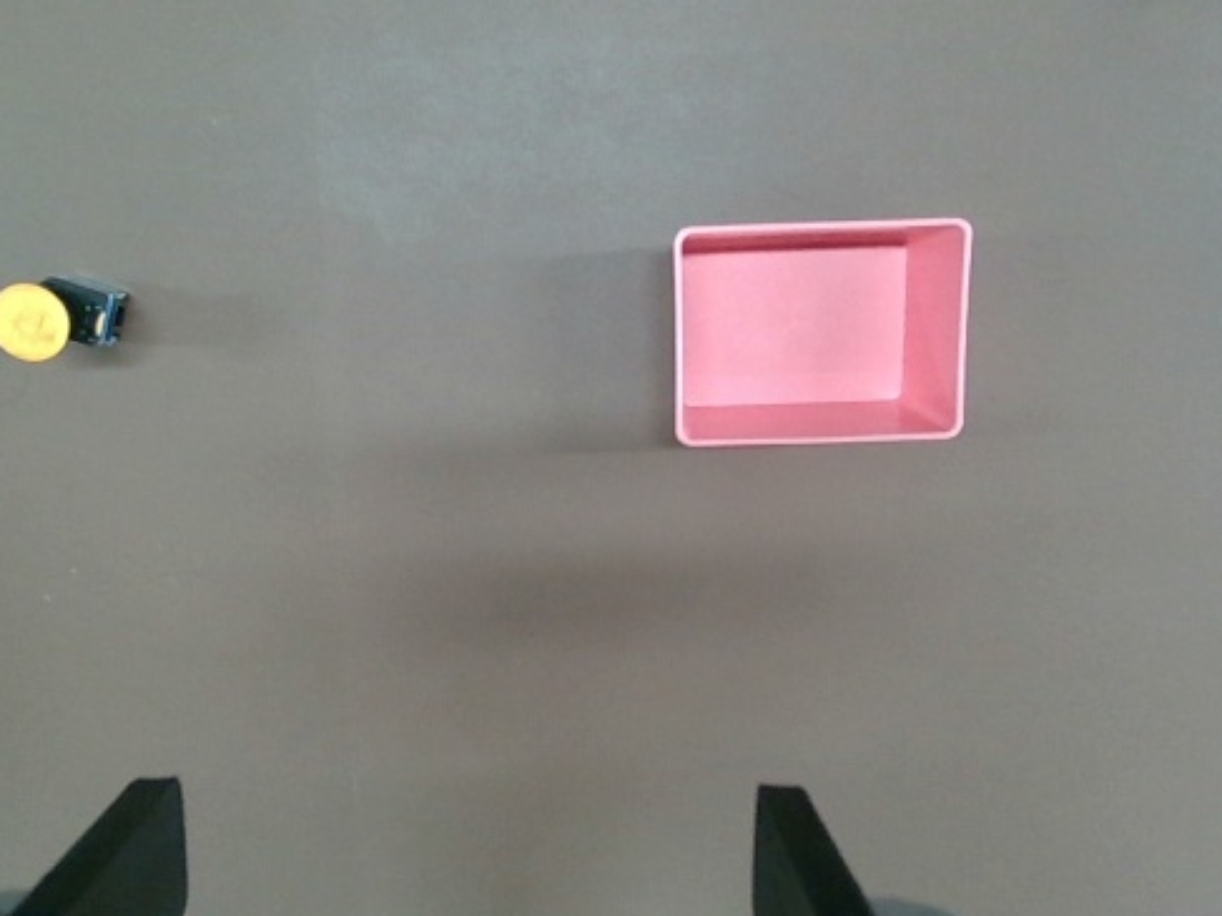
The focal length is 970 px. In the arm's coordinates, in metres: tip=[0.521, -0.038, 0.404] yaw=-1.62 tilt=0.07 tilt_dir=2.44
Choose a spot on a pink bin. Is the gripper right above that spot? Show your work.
Pink bin: at (819, 327)
Spot straight below the gripper: (548, 436)
Offset right in the picture ≈ 0.153 m
Offset up in the picture ≈ 0.061 m
Picture right, in the arm's axes = (cos(yaw), sin(yaw)) = (cos(-1.62), sin(-1.62)) = (-0.049, -0.999)
Picture up, in the arm's axes = (-sin(yaw), cos(yaw)) = (0.999, -0.049)
Move = offset right × picture right + offset up × picture up = 0.153 × (-0.049, -0.999) + 0.061 × (0.999, -0.049) = (0.053, -0.156) m
New position = tip + move = (0.521, -0.038) + (0.053, -0.156) = (0.574, -0.194) m
Distance to move = √(0.053² + (-0.156)²) = 0.165 m
Lined up (within 0.02 m)? 0.165 ≥ 0.02, so no
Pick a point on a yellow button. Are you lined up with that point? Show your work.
Yellow button: at (26, 312)
Spot straight below the gripper: (548, 436)
Offset right in the picture ≈ -0.256 m
Offset up in the picture ≈ 0.078 m
Picture right, in the arm's axes = (cos(yaw), sin(yaw)) = (cos(-1.62), sin(-1.62)) = (-0.049, -0.999)
Picture up, in the arm's axes = (-sin(yaw), cos(yaw)) = (0.999, -0.049)
Move = offset right × picture right + offset up × picture up = -0.256 × (-0.049, -0.999) + 0.078 × (0.999, -0.049) = (0.090, 0.252) m
New position = tip + move = (0.521, -0.038) + (0.090, 0.252) = (0.611, 0.214) m
Distance to move = √(0.090² + 0.252²) = 0.268 m
Lined up (within 0.02 m)? 0.268 ≥ 0.02, so no
